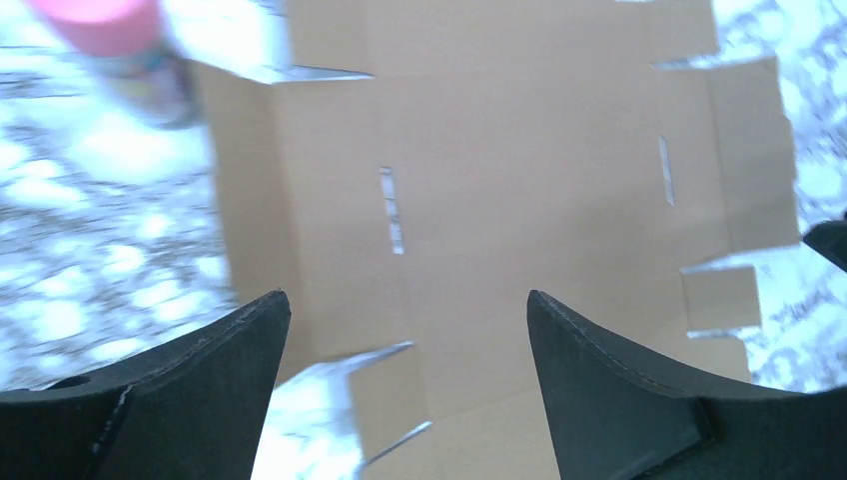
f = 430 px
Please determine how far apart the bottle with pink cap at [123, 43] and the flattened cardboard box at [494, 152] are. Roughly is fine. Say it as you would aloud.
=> two hundred thirty-three millimetres
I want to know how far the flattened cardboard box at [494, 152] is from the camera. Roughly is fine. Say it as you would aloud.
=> three hundred twenty-four millimetres
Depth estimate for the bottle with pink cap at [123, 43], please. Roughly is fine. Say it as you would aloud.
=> one hundred fifty-five millimetres
